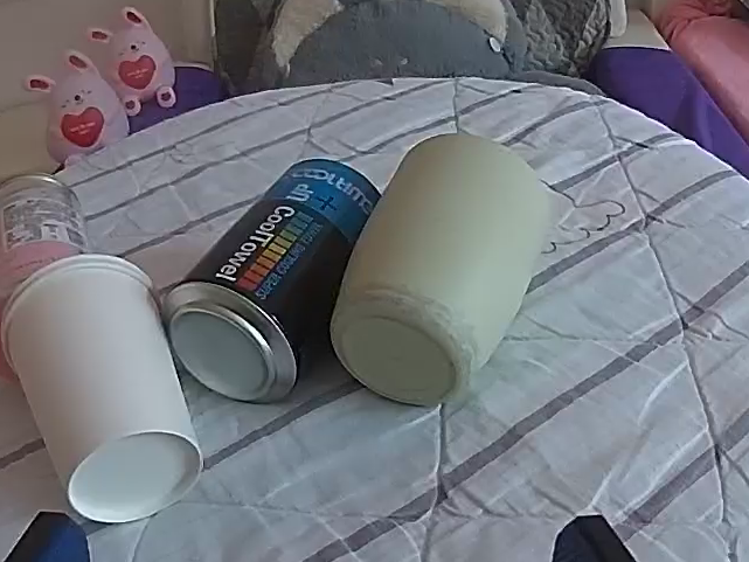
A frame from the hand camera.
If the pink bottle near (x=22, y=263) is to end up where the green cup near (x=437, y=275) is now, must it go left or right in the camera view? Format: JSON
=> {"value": "right"}
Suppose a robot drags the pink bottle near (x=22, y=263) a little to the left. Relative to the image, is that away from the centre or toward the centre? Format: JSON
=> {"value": "away from the centre"}
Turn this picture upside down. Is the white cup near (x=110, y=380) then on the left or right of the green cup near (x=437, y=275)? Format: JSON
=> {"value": "right"}
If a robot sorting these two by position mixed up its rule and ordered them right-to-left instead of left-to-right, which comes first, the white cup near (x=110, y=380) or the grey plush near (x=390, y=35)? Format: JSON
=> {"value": "the grey plush"}
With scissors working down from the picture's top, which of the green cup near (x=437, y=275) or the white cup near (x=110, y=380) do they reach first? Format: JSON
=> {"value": "the green cup"}
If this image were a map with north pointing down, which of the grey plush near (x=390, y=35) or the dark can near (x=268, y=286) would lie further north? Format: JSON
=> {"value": "the dark can"}
